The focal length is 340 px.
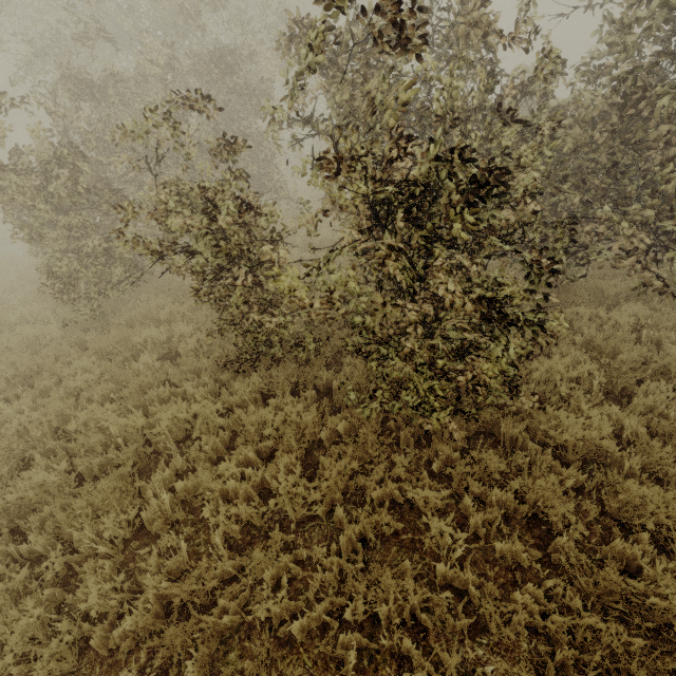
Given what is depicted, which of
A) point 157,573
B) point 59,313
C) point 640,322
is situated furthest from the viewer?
point 59,313

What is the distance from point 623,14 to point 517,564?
6.66 meters

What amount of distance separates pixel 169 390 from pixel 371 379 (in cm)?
353

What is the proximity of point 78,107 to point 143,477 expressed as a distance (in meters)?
7.87

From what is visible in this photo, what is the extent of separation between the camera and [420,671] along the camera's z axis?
265 centimetres

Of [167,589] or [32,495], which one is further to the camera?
[32,495]

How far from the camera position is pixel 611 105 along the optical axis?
15.1 feet

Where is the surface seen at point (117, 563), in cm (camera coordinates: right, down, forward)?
(-239, 245, 367)

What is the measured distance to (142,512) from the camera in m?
3.88

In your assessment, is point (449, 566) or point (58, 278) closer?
point (449, 566)

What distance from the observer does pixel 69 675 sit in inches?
119

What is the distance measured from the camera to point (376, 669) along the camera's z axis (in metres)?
2.90

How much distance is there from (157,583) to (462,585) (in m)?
2.99

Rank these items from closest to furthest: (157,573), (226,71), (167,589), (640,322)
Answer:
(167,589)
(157,573)
(640,322)
(226,71)

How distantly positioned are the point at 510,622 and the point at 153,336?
276 inches

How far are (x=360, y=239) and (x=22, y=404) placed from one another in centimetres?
645

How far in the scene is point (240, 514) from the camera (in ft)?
12.6

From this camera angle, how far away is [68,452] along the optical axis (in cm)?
512

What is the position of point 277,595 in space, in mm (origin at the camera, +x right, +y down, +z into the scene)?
(-553, 2344, 3080)

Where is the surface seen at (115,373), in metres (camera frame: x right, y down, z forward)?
(-4.00, 0.64, 6.07)

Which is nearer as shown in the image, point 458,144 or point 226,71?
point 458,144

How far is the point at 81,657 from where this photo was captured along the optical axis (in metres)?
3.12

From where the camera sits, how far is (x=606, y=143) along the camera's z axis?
525cm
